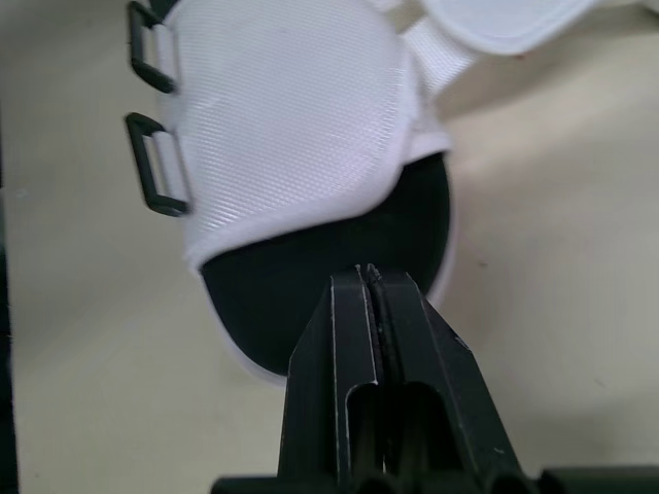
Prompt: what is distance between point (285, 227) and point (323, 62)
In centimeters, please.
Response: 5.3 cm

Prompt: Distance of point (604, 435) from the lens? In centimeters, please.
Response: 11.8 cm

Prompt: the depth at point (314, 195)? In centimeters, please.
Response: 11.4 cm

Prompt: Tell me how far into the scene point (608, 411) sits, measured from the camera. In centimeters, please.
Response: 12.1 cm

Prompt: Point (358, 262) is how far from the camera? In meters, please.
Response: 0.121 m

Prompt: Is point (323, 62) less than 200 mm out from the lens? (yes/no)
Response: yes

